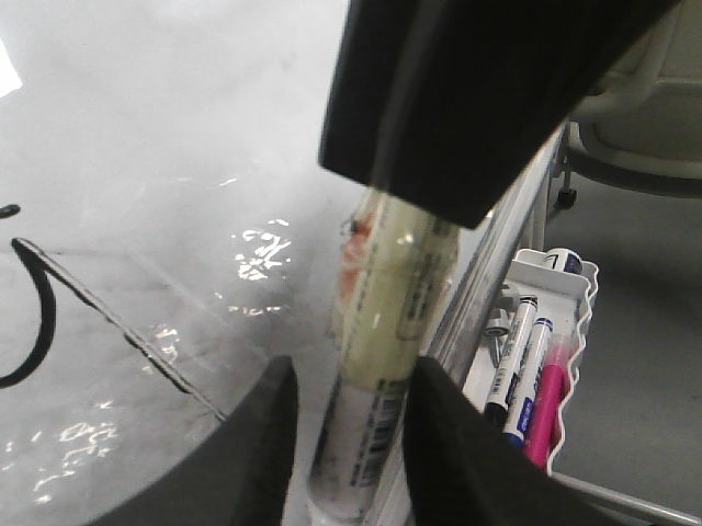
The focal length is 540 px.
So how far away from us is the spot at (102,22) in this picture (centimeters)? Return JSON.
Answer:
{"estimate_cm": 20.6}
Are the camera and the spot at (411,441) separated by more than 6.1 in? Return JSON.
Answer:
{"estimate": false}
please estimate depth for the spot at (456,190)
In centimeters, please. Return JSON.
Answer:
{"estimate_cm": 8.9}
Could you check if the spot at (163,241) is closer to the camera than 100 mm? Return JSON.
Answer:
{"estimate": false}
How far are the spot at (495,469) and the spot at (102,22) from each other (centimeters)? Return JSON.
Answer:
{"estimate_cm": 20.7}
